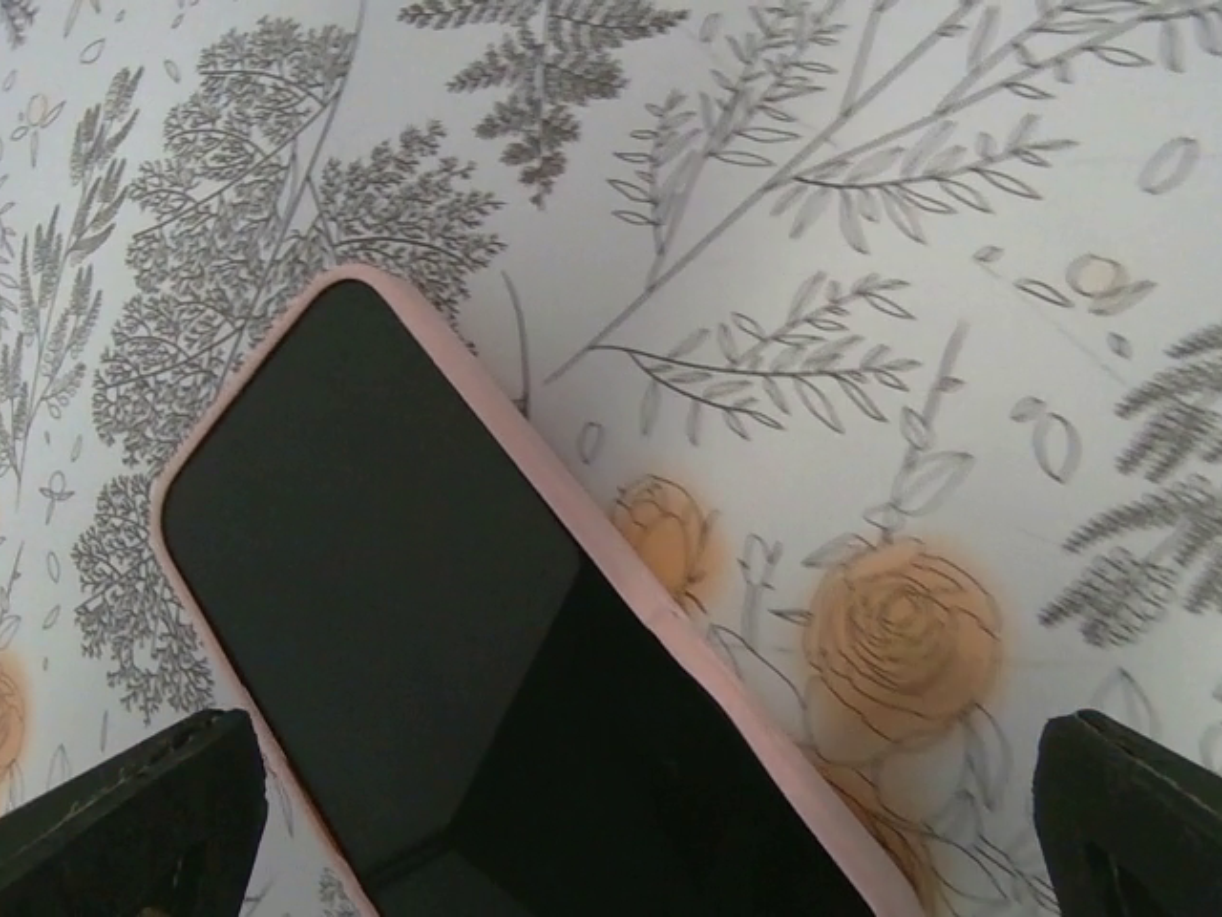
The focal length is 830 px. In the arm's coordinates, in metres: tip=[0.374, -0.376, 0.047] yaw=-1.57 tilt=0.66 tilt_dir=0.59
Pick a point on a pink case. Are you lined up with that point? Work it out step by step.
Pink case: at (854, 849)
Going straight down, the gripper lands at: (718, 713)
Gap right in the picture: about 0.017 m
Gap up in the picture: about -0.018 m
Picture right, in the arm's axes = (cos(yaw), sin(yaw)) = (cos(-1.57), sin(-1.57)) = (0.001, -1.000)
Picture up, in the arm's axes = (-sin(yaw), cos(yaw)) = (1.000, 0.001)
Move = gap right * picture right + gap up * picture up = 0.017 * (0.001, -1.000) + (-0.018) * (1.000, 0.001) = (-0.018, -0.017) m
New position = tip + move = (0.374, -0.376) + (-0.018, -0.017) = (0.356, -0.393) m
Length of the move = sqrt((-0.018)^2 + (-0.017)^2) = 0.025 m
Lined up (within 0.02 m)? 0.025 >= 0.02, so no
